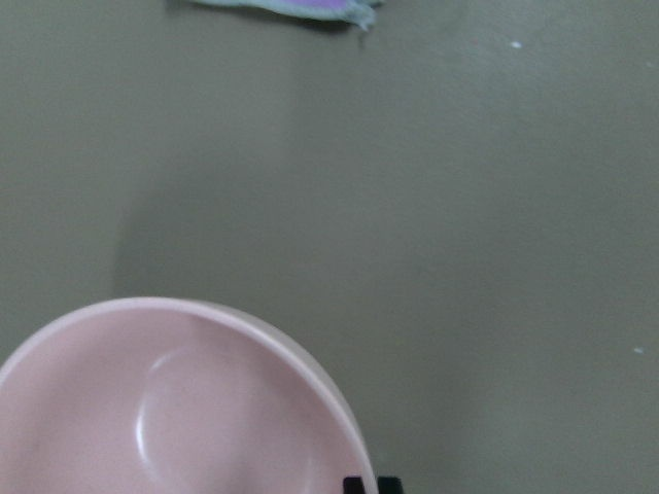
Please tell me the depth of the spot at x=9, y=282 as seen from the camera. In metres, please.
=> ~0.272 m
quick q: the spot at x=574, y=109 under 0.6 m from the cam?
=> yep
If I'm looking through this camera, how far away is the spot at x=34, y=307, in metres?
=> ~0.270 m
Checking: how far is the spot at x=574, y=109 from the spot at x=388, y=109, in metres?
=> ~0.089 m
